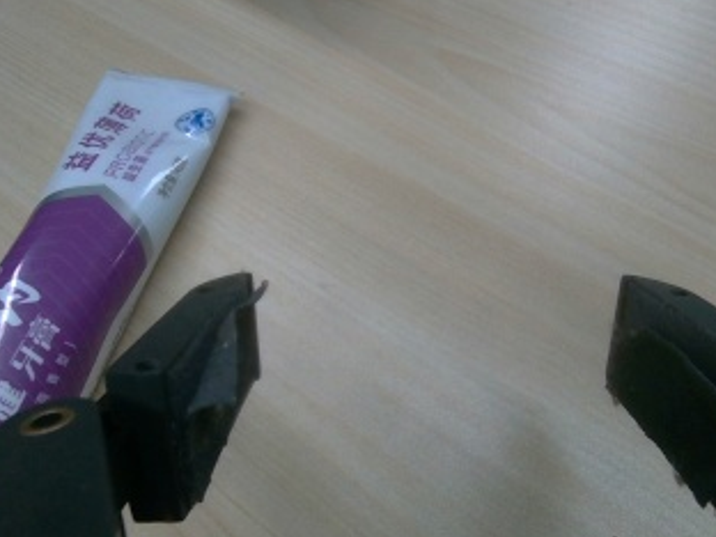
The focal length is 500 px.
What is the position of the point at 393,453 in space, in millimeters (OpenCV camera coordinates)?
(9, 46, 125)

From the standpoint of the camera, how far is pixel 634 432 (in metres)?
0.125

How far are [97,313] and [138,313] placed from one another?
21 mm

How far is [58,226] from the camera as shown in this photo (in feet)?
0.431

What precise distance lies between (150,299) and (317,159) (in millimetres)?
71

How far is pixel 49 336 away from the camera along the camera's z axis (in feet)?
0.378

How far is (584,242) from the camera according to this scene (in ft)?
0.507

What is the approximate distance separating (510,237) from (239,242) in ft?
0.280

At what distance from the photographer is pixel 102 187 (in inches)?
5.54

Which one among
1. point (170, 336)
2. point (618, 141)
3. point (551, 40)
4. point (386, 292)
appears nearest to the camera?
point (170, 336)

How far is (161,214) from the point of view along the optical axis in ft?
0.479

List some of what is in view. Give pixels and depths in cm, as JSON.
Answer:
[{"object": "tube", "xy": [83, 258], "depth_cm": 12.8}]

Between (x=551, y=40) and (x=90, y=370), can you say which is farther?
(x=551, y=40)

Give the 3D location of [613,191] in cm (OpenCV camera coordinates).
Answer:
(8.7, -2.6, 16.4)

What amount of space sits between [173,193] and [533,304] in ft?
0.365

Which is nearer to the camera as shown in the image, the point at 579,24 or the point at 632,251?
the point at 632,251

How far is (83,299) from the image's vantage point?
124mm

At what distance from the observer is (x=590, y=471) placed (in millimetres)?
121
